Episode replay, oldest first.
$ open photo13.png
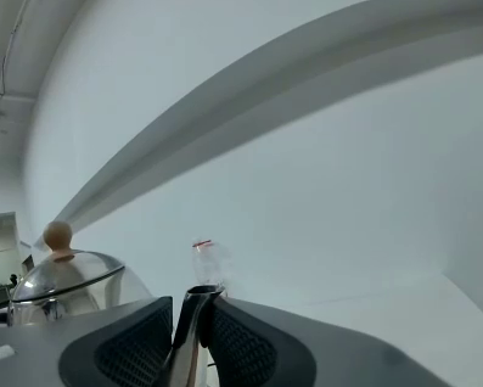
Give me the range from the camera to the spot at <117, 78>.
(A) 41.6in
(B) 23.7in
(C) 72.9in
B
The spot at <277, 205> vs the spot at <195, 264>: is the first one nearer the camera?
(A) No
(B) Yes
B
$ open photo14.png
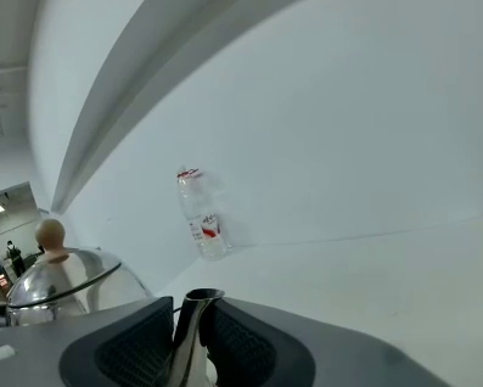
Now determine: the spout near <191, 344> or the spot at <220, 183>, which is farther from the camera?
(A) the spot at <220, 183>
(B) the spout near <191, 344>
A
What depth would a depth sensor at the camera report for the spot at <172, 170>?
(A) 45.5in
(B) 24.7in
B
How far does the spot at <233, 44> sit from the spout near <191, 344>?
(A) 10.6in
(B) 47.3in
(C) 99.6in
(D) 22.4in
D
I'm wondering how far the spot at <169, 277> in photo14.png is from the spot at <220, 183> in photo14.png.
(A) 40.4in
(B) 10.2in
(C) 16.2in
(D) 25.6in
D
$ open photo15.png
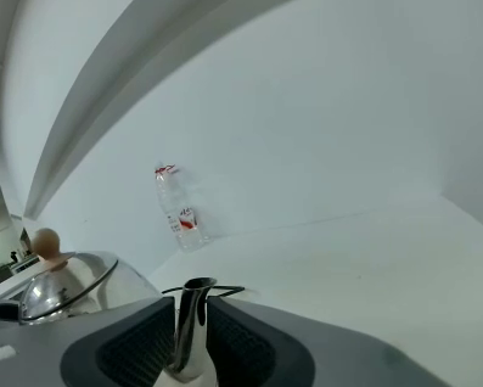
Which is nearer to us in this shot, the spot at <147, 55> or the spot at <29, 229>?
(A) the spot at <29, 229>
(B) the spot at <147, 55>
B
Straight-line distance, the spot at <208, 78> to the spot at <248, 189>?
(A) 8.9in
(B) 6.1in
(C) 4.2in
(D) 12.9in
D
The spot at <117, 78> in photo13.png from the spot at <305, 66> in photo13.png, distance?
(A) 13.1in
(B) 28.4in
B
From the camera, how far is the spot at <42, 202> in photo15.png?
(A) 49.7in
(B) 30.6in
A
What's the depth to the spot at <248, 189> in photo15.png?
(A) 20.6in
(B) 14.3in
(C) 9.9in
A
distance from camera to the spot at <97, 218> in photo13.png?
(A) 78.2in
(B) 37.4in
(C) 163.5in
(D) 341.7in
B
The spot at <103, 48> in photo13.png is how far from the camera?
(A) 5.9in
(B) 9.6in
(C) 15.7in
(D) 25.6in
D
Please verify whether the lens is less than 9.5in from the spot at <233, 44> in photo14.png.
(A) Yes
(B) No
B
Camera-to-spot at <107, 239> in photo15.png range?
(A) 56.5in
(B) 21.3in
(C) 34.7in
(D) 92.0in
C
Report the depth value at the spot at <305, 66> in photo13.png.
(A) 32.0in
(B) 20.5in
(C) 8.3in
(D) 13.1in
B
